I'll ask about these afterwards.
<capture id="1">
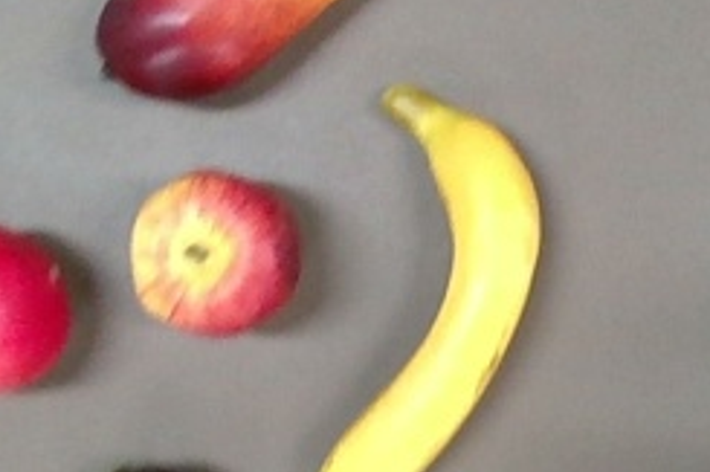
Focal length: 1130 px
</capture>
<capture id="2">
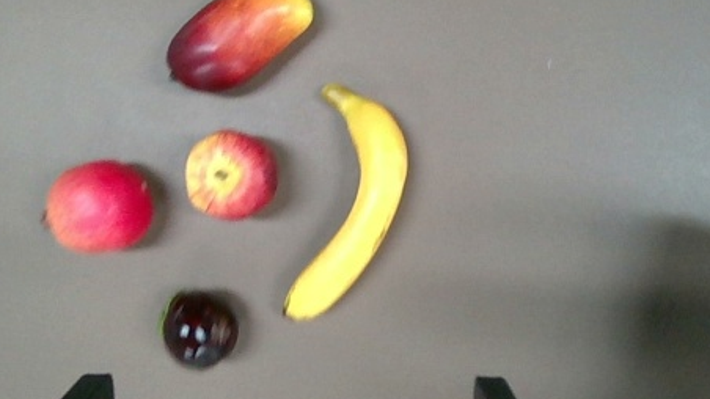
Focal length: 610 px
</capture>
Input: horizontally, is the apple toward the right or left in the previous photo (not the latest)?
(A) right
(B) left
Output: (B) left
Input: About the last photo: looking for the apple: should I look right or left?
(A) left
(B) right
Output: (A) left
